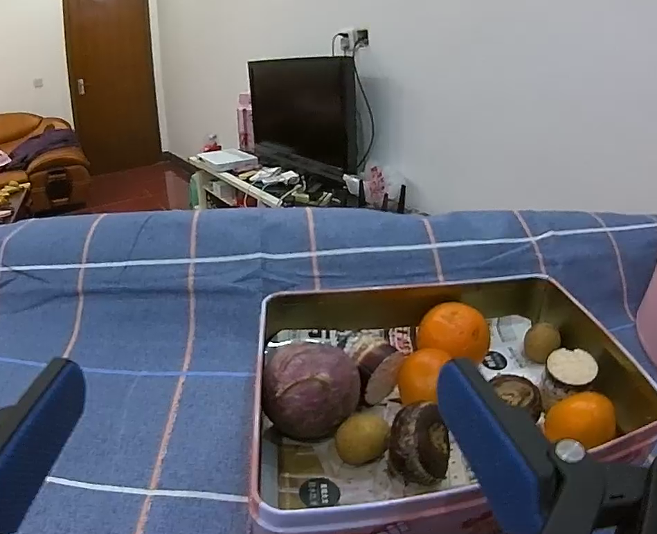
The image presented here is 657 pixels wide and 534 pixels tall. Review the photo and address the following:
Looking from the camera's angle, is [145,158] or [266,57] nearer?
[266,57]

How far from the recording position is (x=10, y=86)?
9.588ft

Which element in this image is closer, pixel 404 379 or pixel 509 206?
pixel 404 379

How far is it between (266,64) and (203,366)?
6.119 ft

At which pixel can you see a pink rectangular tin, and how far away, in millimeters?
[369, 533], 133 millimeters

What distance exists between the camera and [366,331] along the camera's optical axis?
0.918ft

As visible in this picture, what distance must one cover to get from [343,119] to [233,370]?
141.1 centimetres

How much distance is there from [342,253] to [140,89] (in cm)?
437.1

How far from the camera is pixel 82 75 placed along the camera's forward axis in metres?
3.356

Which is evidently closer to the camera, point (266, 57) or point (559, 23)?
point (559, 23)

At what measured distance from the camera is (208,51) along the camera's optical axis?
2.741m

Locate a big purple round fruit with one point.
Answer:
[310, 391]

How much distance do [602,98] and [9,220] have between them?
219.3 cm

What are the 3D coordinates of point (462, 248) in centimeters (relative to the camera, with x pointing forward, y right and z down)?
(31.4, 10.3, -1.3)

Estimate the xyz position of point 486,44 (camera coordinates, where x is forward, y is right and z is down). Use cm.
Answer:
(108.6, 50.0, -64.6)

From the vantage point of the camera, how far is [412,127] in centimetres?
144.5

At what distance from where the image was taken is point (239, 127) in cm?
231.9

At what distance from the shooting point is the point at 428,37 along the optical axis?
1.251m

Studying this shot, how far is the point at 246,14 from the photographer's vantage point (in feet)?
7.081
